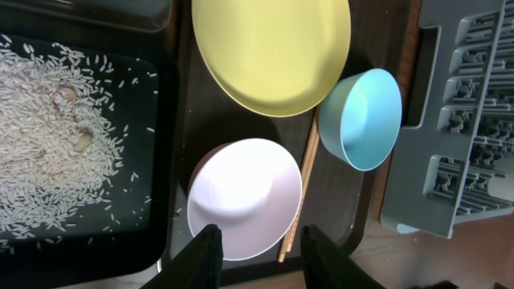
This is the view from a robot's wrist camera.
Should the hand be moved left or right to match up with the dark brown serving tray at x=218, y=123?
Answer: left
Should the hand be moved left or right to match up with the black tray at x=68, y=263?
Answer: left
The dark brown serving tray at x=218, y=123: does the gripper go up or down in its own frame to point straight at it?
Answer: down
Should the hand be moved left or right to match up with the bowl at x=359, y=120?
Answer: right
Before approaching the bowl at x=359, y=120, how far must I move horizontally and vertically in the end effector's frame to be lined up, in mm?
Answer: right 138, down 55
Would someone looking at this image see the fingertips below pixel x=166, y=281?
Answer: no
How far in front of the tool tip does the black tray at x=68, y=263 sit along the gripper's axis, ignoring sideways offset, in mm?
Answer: 76
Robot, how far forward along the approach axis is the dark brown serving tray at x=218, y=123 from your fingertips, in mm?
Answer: 178
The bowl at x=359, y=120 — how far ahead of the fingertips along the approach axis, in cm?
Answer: 26.6
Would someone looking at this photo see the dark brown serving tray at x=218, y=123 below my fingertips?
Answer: no
